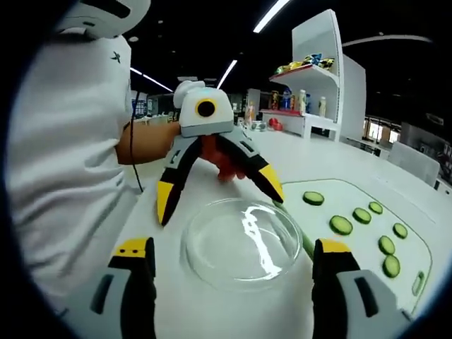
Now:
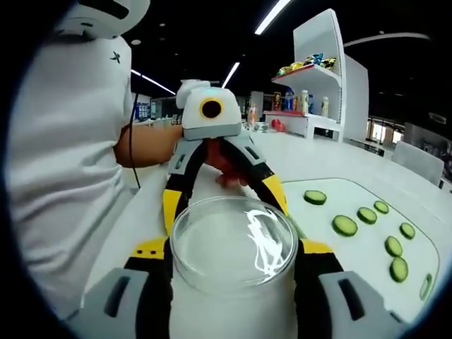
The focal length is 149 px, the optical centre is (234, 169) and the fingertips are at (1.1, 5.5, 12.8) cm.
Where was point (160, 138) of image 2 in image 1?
[157, 135]
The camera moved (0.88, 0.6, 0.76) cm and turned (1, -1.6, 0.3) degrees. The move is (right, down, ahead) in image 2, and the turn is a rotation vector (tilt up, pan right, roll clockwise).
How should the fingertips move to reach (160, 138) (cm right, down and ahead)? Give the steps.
In image 1: (157, 135)
Lens distortion: too large to triangulate
Depth ≈ 27.6 cm
Right of the camera ≈ -15.3 cm
Down from the camera ≈ -6.6 cm
From the fingertips = (right, down, depth) - fingertips = (-15.3, -6.6, 27.6) - (1.1, 5.5, 12.8) = (-16.4, -12.1, 14.8) cm
Would closing now pinch that exact spot? no
